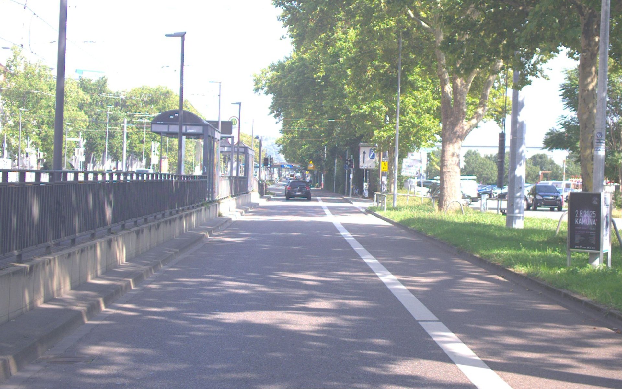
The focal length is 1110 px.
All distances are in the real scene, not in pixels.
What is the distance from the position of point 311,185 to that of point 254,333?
216 feet

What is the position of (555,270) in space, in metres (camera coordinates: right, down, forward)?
(3.63, 1.17, 16.35)

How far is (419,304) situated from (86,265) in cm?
410

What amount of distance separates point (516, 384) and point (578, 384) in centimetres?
47

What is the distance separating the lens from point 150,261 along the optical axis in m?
17.8

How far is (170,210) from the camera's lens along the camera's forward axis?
76.1 ft

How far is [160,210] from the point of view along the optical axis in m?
21.9

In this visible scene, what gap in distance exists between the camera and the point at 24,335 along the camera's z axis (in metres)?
9.68

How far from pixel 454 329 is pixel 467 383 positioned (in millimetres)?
2876

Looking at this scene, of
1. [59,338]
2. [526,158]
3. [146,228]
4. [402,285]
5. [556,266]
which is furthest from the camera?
[526,158]

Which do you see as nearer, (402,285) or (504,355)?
(504,355)

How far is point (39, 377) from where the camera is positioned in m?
8.50

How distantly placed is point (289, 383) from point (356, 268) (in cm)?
1019

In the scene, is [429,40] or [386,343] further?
[429,40]

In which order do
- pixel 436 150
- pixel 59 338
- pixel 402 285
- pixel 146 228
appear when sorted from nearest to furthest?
pixel 59 338, pixel 402 285, pixel 146 228, pixel 436 150

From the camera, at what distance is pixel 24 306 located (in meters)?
10.7

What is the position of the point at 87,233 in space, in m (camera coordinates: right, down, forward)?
(-2.89, 0.56, 14.51)

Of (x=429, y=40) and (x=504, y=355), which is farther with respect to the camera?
(x=429, y=40)

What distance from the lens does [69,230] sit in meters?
13.3

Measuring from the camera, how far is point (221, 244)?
965 inches

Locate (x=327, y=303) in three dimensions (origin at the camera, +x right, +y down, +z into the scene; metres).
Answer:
(0.22, 1.36, 13.47)

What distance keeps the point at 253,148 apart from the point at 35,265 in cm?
4986

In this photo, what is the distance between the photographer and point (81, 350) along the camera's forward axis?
9.78 metres
